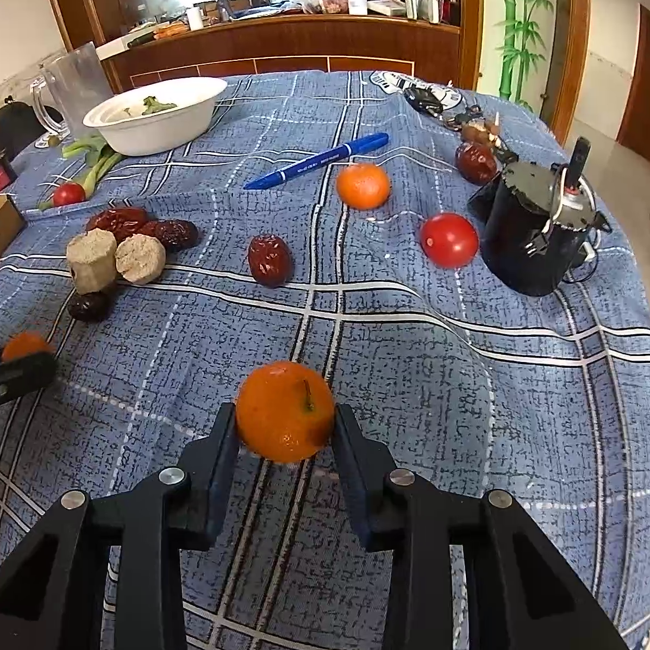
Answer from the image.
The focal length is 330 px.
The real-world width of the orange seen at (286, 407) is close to 3 centimeters.
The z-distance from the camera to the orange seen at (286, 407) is 10 centimeters.
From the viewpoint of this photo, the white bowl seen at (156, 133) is 25 centimeters away.
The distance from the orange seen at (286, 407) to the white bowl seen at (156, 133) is 28 centimeters.
